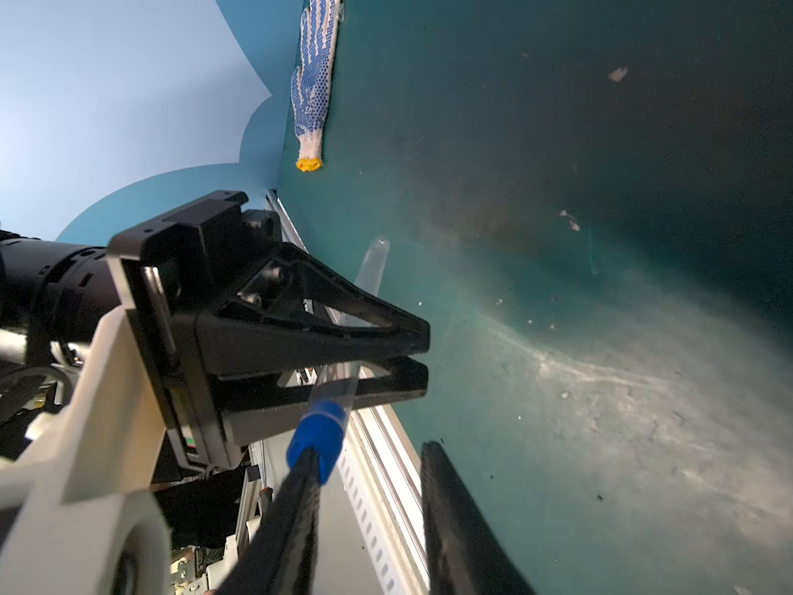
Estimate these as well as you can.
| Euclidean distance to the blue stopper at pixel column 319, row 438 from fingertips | 1.5 cm |
